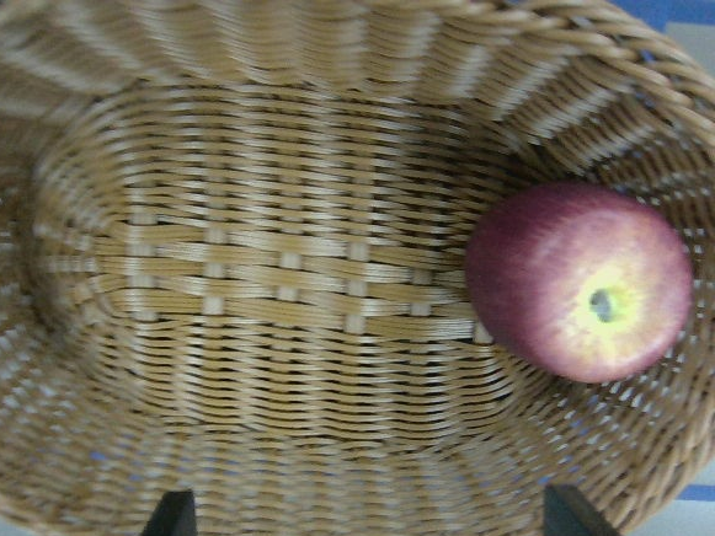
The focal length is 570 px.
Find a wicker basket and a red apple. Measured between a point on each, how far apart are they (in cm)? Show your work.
Wicker basket: at (204, 209), depth ≈ 25.5 cm
Red apple: at (580, 273), depth ≈ 19.9 cm
Difference across the image ≈ 14.5 cm
Depth difference = 25.5 − 19.9 = 5.6 cm
Total distance = √(difference across the image² + depth difference²) = √(14.5² + 5.6²) = 15.5 cm
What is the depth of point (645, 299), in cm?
19.8
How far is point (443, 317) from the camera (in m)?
0.27
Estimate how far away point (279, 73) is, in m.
0.23
